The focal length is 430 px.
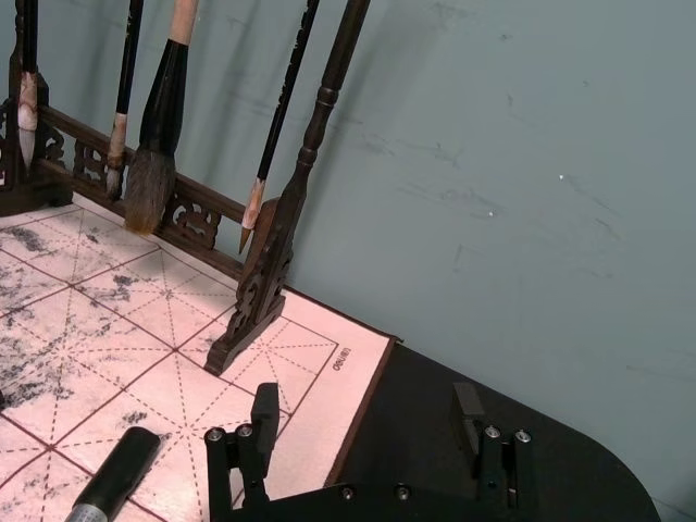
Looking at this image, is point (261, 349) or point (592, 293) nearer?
point (261, 349)

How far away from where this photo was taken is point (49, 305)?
1.012ft

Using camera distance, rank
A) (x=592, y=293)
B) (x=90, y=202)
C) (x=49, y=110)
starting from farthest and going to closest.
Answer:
(x=90, y=202) → (x=592, y=293) → (x=49, y=110)

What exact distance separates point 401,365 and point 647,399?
0.232 metres

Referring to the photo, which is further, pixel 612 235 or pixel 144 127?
pixel 612 235

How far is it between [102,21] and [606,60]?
0.451 m

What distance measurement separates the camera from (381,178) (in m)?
0.392

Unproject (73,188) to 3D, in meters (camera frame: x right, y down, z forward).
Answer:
(-0.228, -0.061, 0.356)

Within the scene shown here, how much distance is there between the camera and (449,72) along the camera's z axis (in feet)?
1.137

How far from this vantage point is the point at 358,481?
0.270 metres

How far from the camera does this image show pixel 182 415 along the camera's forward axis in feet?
0.886

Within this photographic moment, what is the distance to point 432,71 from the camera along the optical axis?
1.147 feet

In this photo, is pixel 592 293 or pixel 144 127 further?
pixel 592 293

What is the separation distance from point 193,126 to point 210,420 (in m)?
0.289

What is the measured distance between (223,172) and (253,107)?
0.242 ft

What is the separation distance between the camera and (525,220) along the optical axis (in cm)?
37.0

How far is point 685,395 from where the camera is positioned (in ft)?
1.260

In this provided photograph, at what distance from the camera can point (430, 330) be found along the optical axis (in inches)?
16.86

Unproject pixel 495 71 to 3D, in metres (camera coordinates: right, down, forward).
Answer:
(0.119, -0.151, 0.338)

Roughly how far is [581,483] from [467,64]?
1.121 feet

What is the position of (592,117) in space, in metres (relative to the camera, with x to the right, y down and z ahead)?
(0.192, -0.111, 0.330)

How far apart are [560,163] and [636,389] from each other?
0.739 feet

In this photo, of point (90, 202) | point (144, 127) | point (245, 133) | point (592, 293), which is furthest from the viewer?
point (90, 202)
